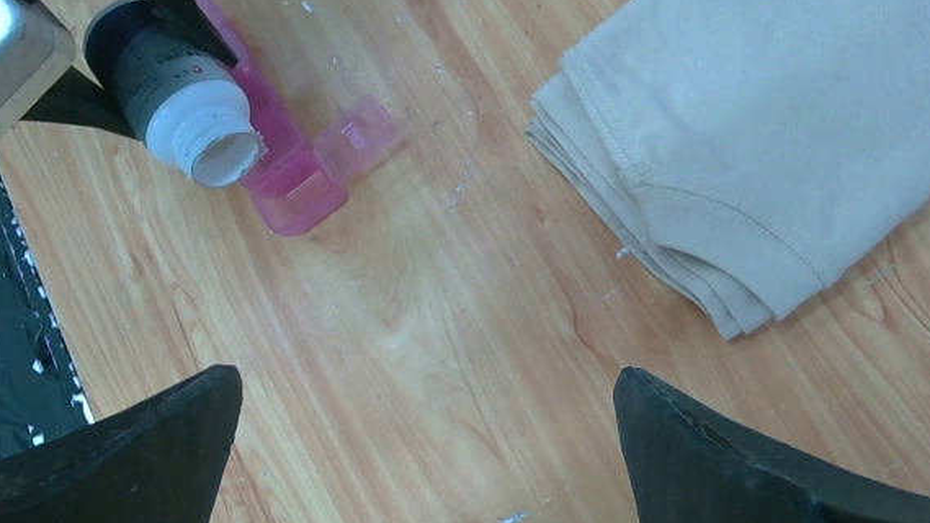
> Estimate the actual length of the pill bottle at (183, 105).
roughly 92 mm
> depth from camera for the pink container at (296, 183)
roughly 330 mm
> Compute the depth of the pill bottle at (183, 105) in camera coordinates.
roughly 270 mm
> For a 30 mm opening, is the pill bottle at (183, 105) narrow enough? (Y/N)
N
